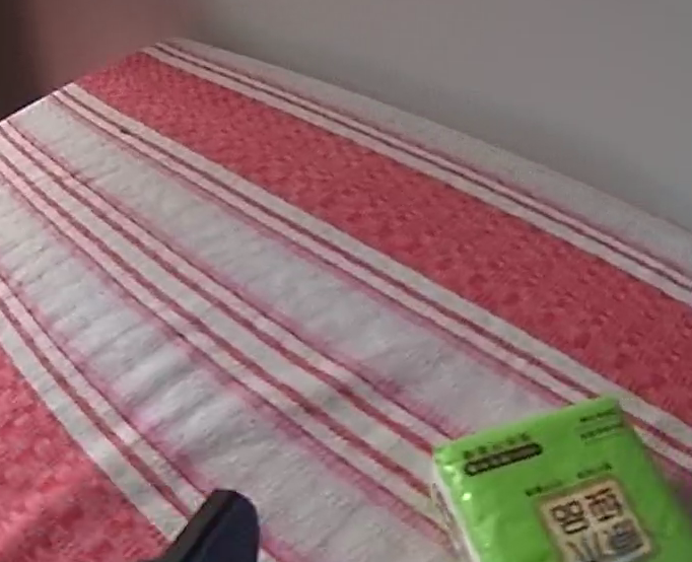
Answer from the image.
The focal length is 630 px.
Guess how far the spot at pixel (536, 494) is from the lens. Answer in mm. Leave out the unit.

123

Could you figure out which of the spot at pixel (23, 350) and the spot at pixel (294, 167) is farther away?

spot at pixel (294, 167)

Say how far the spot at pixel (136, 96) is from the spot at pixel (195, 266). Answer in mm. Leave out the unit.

158

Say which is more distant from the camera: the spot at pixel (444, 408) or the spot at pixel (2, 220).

spot at pixel (2, 220)

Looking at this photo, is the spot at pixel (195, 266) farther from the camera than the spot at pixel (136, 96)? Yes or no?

no

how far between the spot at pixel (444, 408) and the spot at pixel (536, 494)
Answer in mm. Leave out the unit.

53

